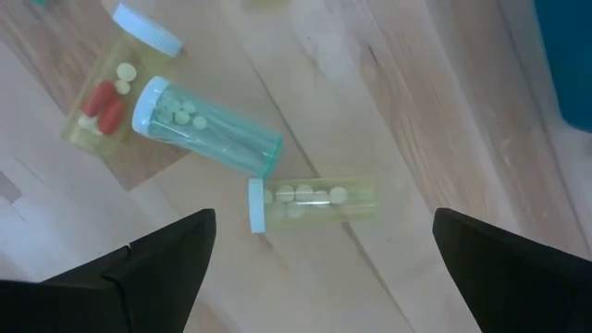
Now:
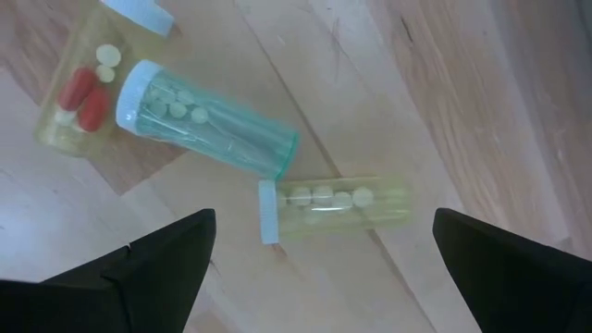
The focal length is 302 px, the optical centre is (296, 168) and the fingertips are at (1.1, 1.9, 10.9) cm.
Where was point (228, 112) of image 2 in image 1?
[224, 119]
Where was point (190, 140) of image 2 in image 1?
[192, 142]
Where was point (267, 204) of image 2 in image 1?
[256, 199]
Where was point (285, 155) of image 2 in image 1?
[270, 157]
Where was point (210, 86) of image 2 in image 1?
[209, 99]
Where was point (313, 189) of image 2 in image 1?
[296, 188]
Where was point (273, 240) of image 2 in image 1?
[260, 230]
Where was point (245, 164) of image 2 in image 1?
[237, 163]
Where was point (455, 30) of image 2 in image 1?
[412, 55]
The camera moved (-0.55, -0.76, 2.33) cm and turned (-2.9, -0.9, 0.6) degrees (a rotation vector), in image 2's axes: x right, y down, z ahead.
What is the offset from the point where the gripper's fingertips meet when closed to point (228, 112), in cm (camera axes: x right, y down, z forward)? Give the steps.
Match in image 1: (224, 119)
Lens distortion: small
With the camera's turn undone = (224, 119) rotated by (2.9, 0.9, -0.6) degrees = (228, 104)
Parallax in y = 104 − 112 = -8 px, too small to triangulate
Estimated depth ≈ 11.4 cm
Right of the camera = (x − centre x) × depth ÷ focal length = (228 − 296) × 11.4 ÷ 302 = -2.6 cm
Down from the camera = (y − centre y) × depth ÷ focal length = (112 − 168) × 11.4 ÷ 302 = -2.1 cm
From the fingertips = (right, down, depth) − fingertips = (-2.6, -2.1, 11.4) − (1.1, 1.9, 10.9) = (-3.7, -4.0, 0.5) cm
Would closing now pinch that exact spot? no
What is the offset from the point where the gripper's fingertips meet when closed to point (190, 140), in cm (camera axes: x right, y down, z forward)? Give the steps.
Match in image 1: (192, 142)
Lens distortion: small
With the camera's turn undone = (192, 142) rotated by (2.9, 0.9, -0.6) degrees = (196, 128)
Parallax in y = 128 − 140 = -12 px
Pixels from centre = 128 − 168 = -40 px
Depth = (focal length × move down − pixels from centre × move ahead) ÷ parallax = (302 × (-0.76) − (-40) × 2.33) ÷ (-12) = (-229.52 − (-93.2)) ÷ (-12) = -136.32 ÷ (-12) = 11.4 cm
Right of the camera = (x − centre x) × depth ÷ focal length = (190 − 296) × 11.4 ÷ 302 = -4.0 cm
Down from the camera = (y − centre y) × depth ÷ focal length = (140 − 168) × 11.4 ÷ 302 = -1.1 cm
From the fingertips = (right, down, depth) − fingertips = (-4.0, -1.1, 11.4) − (1.1, 1.9, 10.9) = (-5.1, -3.0, 0.5) cm
Would closing now pinch that exact spot? no
